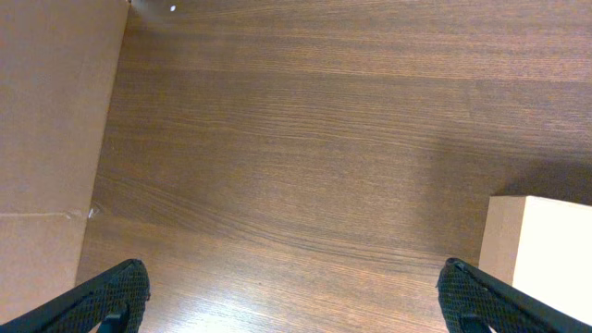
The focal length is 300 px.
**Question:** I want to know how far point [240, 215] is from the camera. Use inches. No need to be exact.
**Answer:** Around 19 in

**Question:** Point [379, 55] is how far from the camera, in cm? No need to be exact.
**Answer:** Around 45 cm

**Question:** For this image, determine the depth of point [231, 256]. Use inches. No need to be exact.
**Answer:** Around 19 in

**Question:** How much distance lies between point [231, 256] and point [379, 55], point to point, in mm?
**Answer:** Around 383 mm

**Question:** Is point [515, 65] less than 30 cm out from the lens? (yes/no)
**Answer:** No

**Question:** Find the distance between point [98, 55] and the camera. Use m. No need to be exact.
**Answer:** Around 0.55 m

